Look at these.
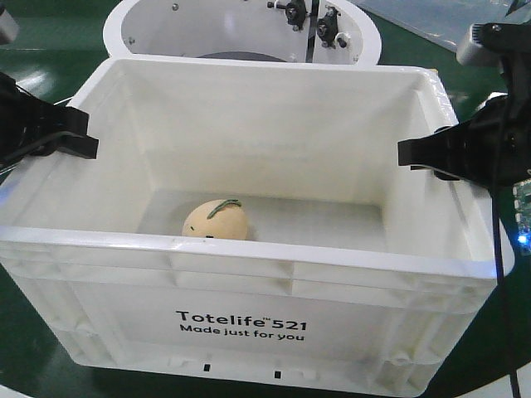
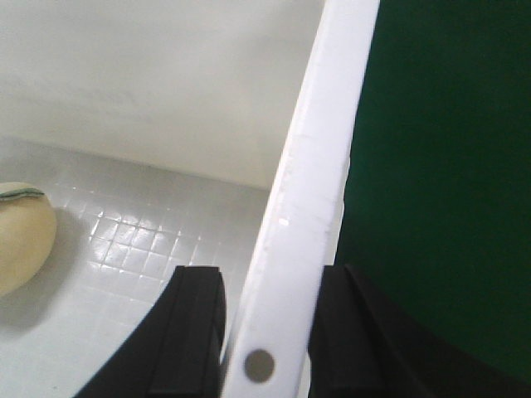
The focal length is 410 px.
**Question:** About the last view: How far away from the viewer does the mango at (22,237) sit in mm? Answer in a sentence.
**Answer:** The mango at (22,237) appears at a camera distance of 300mm.

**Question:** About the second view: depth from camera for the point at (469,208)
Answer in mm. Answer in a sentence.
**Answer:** In camera coordinates, the point at (469,208) has a depth of 358mm.

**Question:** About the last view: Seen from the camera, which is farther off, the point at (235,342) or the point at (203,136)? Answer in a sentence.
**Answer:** Looking at the point at (235,342) and the point at (203,136), the one further back is the point at (203,136).

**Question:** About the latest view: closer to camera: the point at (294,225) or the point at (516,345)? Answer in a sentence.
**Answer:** In the comparison between the point at (294,225) and the point at (516,345), the closer to the camera is the point at (294,225).

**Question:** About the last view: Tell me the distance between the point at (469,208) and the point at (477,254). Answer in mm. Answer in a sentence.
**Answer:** The point at (469,208) and the point at (477,254) are 40mm apart.

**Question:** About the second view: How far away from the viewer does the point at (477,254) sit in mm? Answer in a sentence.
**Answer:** Along the camera's viewing axis, the point at (477,254) is 342mm out.

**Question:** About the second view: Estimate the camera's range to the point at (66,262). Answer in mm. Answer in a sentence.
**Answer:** The depth of the point at (66,262) is 341mm.

